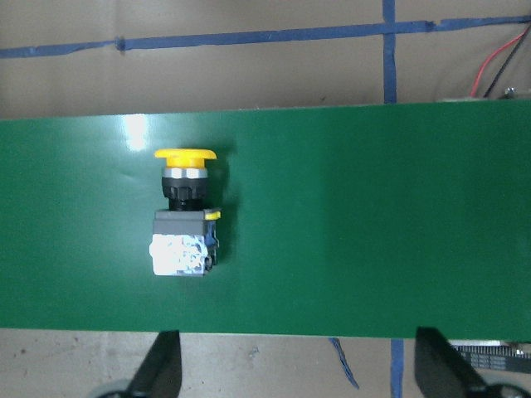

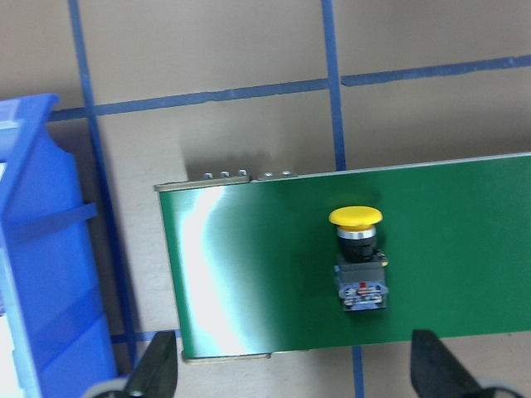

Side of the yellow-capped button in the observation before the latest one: left.
